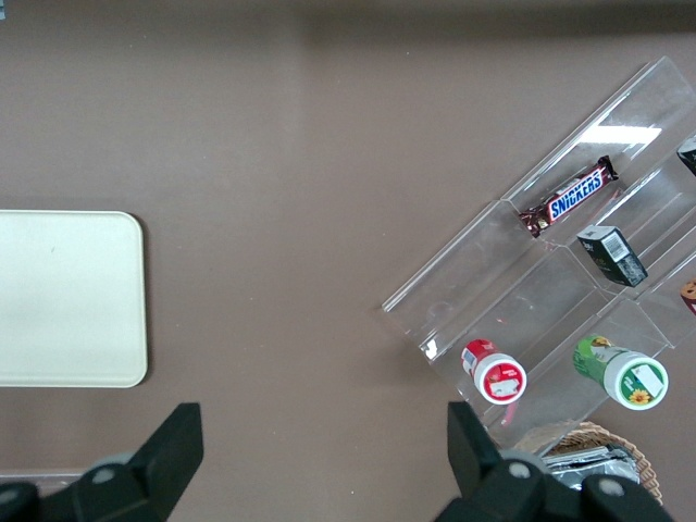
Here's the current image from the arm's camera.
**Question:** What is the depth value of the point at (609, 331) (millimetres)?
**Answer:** 581

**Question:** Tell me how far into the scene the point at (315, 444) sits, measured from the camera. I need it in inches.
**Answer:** 25.1

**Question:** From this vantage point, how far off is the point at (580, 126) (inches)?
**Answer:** 23.5

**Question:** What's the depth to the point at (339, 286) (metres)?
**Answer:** 0.616

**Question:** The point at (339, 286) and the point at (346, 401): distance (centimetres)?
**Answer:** 17.0

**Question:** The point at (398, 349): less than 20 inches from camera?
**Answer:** no

